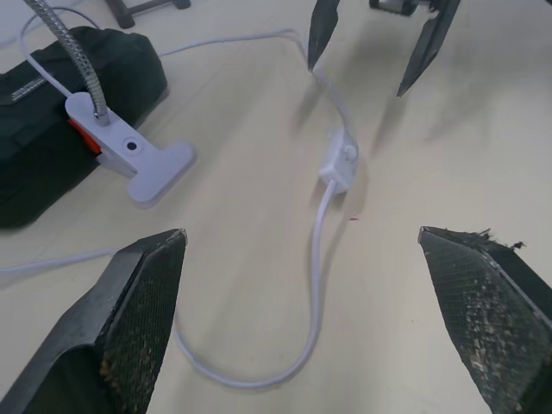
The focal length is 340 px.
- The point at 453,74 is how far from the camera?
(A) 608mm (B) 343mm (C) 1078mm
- B
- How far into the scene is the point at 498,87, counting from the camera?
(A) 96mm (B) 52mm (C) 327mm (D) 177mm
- C
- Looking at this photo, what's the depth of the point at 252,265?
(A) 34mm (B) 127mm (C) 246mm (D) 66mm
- C
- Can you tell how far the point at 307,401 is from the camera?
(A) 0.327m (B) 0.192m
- B
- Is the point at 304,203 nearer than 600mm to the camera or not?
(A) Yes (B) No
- A
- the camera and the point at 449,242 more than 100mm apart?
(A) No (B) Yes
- A
